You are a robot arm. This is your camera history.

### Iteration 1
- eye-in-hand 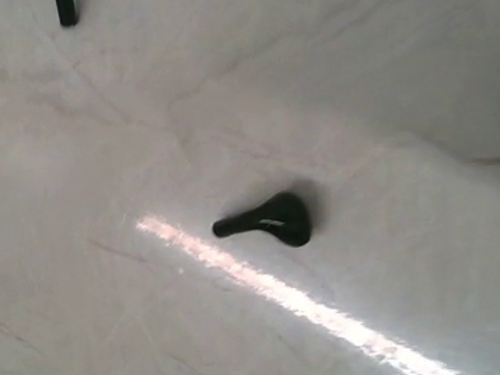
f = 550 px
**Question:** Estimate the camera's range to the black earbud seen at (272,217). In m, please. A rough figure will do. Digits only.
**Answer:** 0.16

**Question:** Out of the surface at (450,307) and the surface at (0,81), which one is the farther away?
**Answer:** surface at (0,81)


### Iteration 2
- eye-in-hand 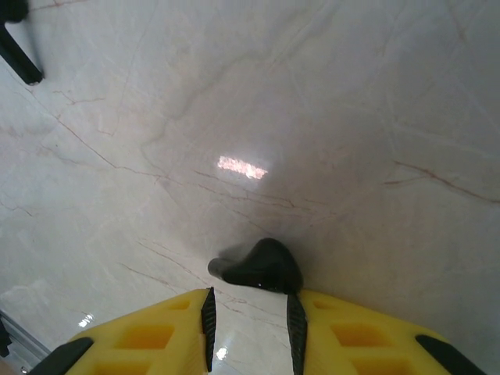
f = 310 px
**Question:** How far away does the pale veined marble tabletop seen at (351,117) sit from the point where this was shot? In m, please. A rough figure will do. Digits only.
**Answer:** 0.06

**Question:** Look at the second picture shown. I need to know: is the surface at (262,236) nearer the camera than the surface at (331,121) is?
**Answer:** no

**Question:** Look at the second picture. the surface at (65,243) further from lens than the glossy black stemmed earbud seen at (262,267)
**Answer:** yes

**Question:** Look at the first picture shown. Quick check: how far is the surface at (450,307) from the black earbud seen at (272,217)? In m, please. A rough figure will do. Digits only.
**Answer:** 0.05

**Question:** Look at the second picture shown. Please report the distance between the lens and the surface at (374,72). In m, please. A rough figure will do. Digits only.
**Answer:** 0.06

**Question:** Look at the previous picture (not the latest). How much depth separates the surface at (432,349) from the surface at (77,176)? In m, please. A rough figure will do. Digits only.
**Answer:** 0.04

